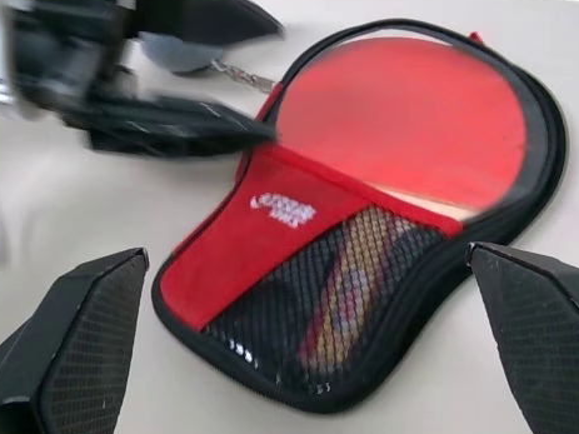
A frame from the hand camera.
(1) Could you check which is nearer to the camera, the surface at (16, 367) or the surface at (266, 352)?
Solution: the surface at (16, 367)
